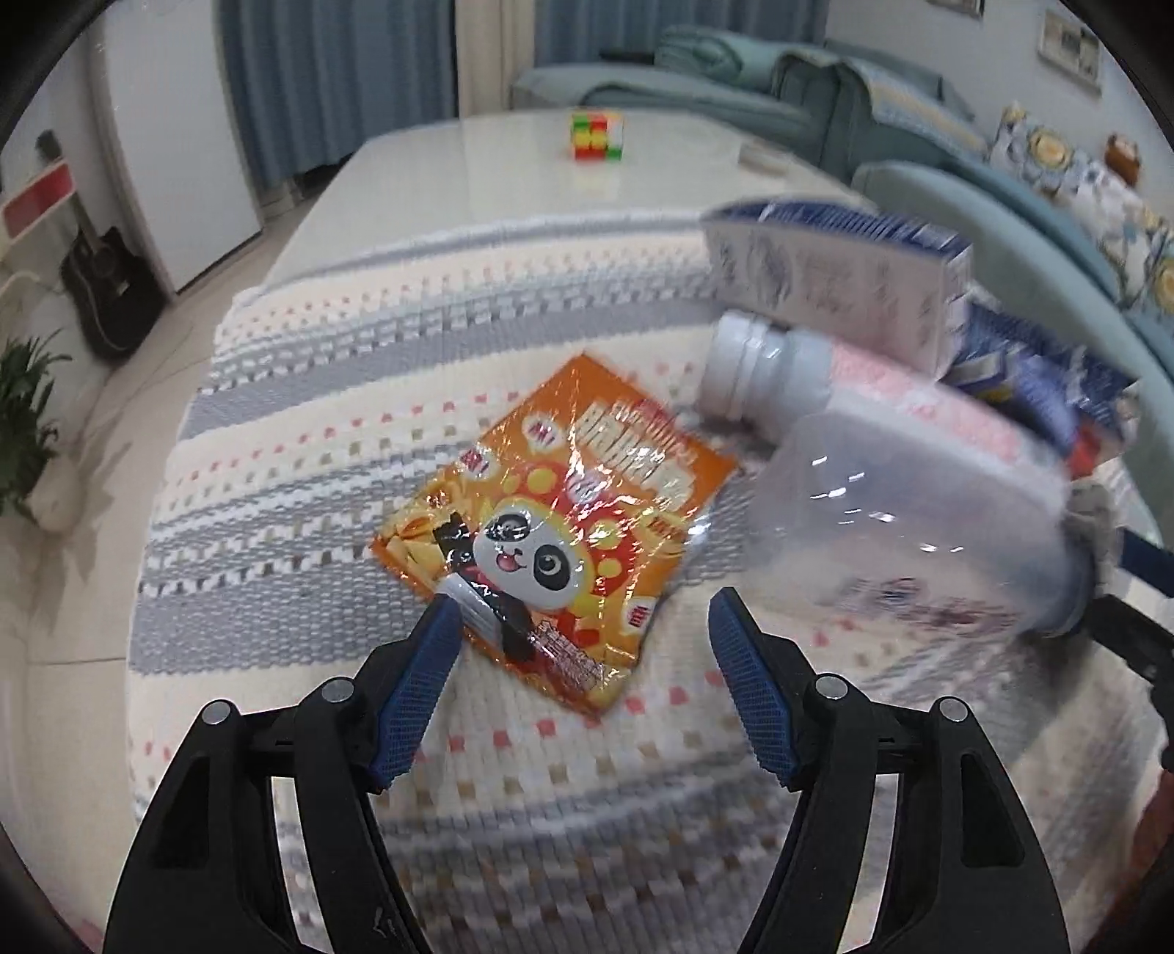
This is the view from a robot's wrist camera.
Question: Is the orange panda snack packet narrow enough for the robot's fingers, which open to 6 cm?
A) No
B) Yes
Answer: A

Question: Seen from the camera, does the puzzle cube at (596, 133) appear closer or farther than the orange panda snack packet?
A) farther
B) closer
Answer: A

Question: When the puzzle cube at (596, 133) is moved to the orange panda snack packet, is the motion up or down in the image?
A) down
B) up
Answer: A

